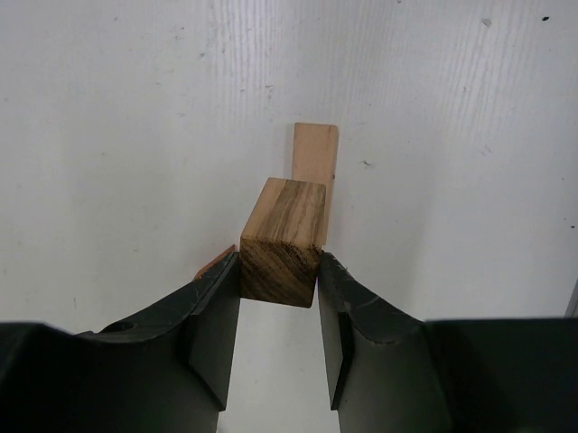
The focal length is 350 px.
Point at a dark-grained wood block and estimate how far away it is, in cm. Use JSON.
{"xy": [280, 248], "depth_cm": 13.2}
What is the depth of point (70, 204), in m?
0.28
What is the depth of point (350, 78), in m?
0.24
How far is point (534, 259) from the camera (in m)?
0.28
